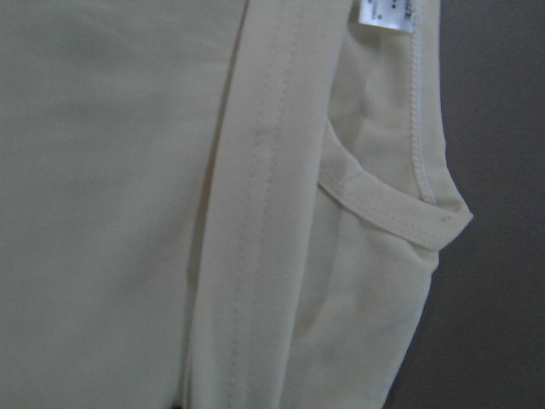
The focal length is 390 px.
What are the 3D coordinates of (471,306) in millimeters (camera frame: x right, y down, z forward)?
(86, 45, 170)

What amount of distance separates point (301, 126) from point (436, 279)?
8.7 cm

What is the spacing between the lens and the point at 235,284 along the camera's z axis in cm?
14.2

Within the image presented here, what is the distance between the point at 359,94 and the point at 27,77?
4.67 inches

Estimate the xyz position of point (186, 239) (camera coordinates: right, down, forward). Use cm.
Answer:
(-3.1, 1.3, 13.9)

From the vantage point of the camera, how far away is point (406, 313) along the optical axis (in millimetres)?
156

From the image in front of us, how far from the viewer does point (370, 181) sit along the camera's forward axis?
0.516 ft

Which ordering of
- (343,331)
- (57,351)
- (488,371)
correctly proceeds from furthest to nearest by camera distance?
(488,371) → (343,331) → (57,351)

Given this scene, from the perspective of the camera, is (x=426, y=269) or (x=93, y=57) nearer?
(x=93, y=57)

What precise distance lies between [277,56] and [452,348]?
5.49 inches

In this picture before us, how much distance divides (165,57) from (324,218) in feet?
0.269

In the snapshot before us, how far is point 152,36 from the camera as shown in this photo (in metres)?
0.136

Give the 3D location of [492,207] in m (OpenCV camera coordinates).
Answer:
(0.098, 0.002, 0.175)

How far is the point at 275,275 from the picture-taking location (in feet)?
0.478

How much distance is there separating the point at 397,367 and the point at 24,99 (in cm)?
16.6

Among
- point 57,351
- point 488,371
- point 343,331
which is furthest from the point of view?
point 488,371

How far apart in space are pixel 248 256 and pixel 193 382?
4.7cm

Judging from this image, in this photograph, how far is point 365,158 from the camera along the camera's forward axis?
157 mm

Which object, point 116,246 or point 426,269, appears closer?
point 116,246

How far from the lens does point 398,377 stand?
16.1cm

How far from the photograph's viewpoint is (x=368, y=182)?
157 mm

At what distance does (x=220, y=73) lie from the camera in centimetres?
14.1

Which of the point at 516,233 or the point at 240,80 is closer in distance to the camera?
the point at 240,80
